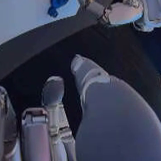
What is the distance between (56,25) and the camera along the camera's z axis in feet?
1.179

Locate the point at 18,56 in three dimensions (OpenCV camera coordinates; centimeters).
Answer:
(-17.1, -5.8, 28.9)

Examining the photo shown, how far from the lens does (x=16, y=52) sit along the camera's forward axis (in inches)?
10.63

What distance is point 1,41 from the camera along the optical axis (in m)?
0.195

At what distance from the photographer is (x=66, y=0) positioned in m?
0.263

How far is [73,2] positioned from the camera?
0.336 meters

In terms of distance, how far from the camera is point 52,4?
247mm

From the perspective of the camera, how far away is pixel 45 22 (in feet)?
0.960

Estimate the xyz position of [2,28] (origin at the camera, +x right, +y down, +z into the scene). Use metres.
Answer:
(-0.145, -0.083, 0.180)

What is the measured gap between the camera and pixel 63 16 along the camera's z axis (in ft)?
1.158

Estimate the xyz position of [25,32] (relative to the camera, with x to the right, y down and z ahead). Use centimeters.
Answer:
(-13.4, -9.7, 25.5)

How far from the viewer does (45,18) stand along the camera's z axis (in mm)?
279
